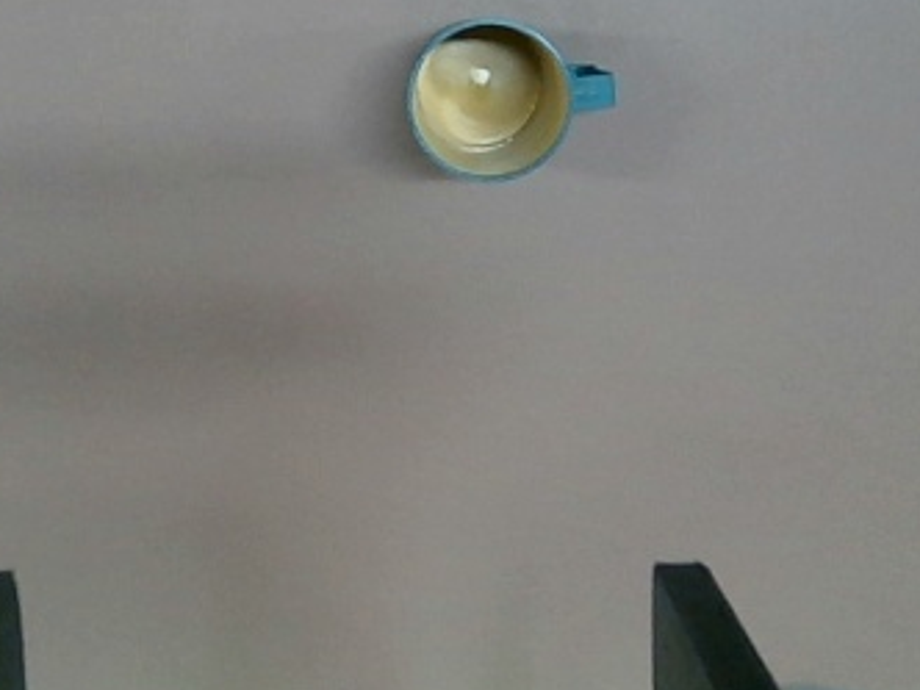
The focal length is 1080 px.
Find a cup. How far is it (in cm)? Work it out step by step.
Location: (497, 95)
Edge pixels: (420, 59), (561, 142)
Span in pixels = sqrt((561 - 420)^2 + (142 - 59)^2) = 164 px
Physical span ≈ 9.5 cm
Depth = focal length * physical span / span in pixels = 1080 * 9.5 / 164 = 62.6 cm
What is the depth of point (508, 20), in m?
0.59
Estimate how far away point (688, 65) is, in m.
0.62
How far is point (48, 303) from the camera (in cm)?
65.7
